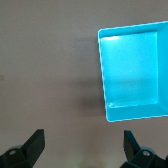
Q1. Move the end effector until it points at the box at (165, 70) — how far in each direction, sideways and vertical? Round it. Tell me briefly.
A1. 27cm to the right and 7cm up to line up with the box at (165, 70).

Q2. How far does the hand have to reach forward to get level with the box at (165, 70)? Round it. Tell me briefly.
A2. 34cm or so.

